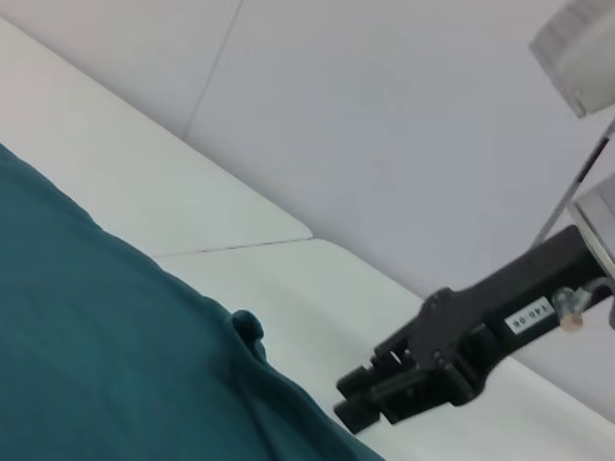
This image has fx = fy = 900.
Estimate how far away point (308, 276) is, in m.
0.785
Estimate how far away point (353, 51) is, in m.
0.864
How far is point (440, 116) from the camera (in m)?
0.831
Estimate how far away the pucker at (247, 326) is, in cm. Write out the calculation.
Physical size ≈ 3.9 cm
Edges: (237, 309), (266, 356)
Apparent size = sqrt((266 - 237)^2 + (356 - 309)^2) = 55 px
Depth = focal length * physical size / apparent size = 900 * 3.9 / 55 = 63.8 cm
